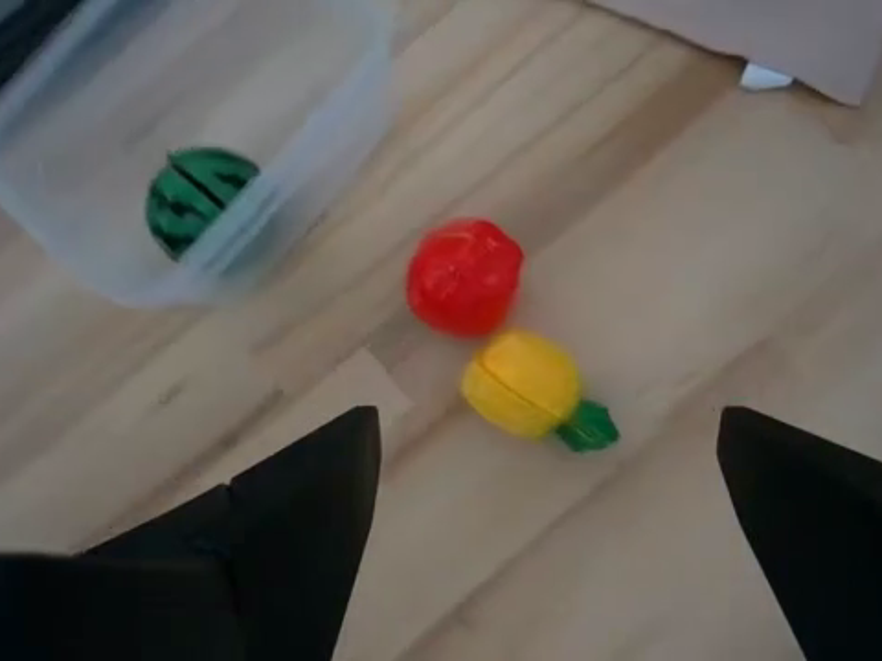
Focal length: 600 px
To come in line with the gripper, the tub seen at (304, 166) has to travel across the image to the right.
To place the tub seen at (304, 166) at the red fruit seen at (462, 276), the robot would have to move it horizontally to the right in the image.
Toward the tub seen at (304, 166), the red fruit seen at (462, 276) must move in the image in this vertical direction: up.
